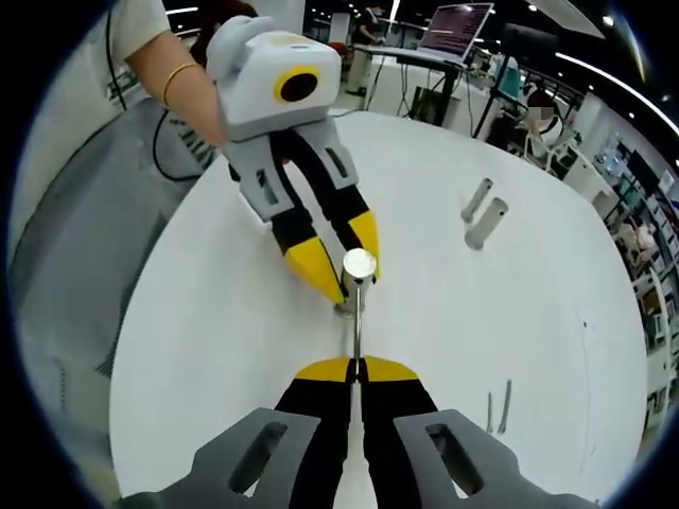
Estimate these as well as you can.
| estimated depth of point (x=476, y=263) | 221 mm. |
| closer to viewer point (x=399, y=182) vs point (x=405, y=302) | Point (x=405, y=302). |
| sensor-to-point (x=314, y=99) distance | 113 mm. |
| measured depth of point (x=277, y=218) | 127 mm. |
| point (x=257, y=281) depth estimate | 182 mm. |
